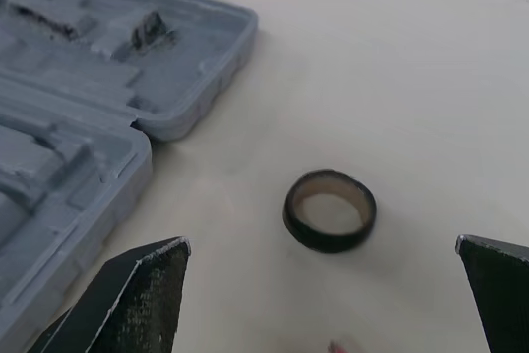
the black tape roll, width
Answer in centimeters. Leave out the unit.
4.2

